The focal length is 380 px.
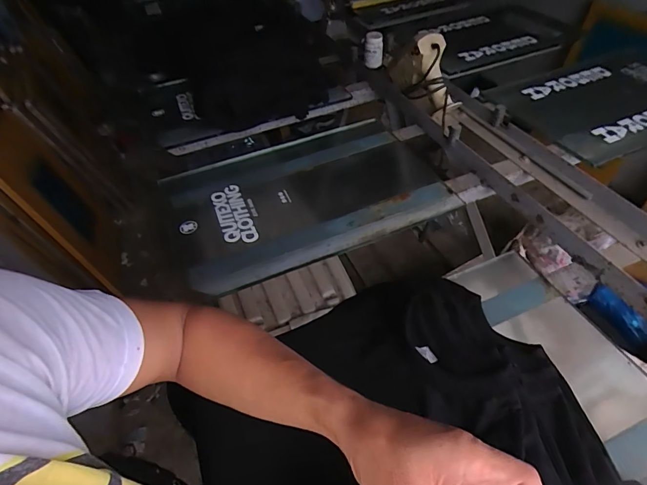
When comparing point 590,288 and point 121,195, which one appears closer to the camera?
point 590,288

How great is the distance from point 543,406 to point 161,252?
6.248 feet

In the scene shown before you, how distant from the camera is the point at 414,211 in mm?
871

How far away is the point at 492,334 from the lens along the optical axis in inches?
23.35

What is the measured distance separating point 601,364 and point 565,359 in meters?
0.10

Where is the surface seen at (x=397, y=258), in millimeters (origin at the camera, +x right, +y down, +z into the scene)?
(381, 81, 1968)

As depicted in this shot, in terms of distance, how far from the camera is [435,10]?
2119 mm

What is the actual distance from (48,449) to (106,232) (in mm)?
2270

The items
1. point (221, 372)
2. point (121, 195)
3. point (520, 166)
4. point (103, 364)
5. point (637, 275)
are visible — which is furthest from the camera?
point (121, 195)

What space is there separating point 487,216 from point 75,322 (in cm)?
226.1

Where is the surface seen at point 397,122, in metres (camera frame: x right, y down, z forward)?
(0.265, -0.429, 1.375)

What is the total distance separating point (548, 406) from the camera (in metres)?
0.53

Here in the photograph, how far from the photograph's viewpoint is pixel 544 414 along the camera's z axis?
52.1 cm

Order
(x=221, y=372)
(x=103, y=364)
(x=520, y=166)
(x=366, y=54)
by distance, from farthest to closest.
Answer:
(x=366, y=54) > (x=520, y=166) > (x=221, y=372) > (x=103, y=364)

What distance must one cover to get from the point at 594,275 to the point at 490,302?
0.713ft

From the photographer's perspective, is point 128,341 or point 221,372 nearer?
point 128,341

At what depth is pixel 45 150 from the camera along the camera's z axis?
161.8 cm

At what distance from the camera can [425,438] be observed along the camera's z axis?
0.25 m

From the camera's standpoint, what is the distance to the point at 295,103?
1149 millimetres

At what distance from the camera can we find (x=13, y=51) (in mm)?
1768

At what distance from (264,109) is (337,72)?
57.2 cm

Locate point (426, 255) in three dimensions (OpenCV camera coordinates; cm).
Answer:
(51.2, 6.4, 190.6)
